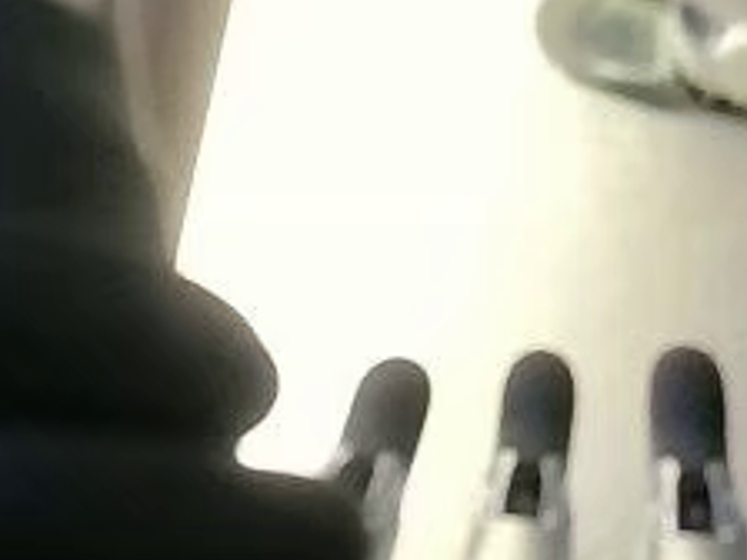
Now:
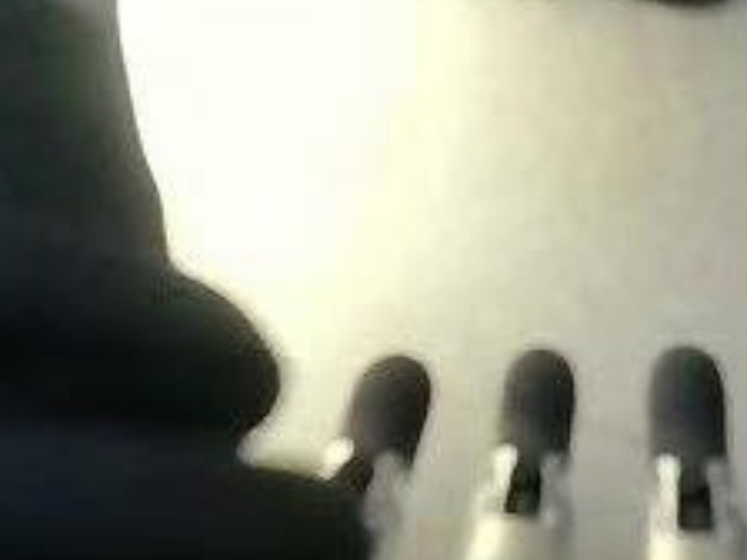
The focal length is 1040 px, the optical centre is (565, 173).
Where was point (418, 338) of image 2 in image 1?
out of view
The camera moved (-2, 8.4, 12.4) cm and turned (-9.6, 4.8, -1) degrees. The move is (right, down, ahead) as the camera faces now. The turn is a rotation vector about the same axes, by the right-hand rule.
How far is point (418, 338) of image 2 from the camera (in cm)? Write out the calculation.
In image 1: out of view, so can't triangulate
Estimated depth ≈ 47.4 cm
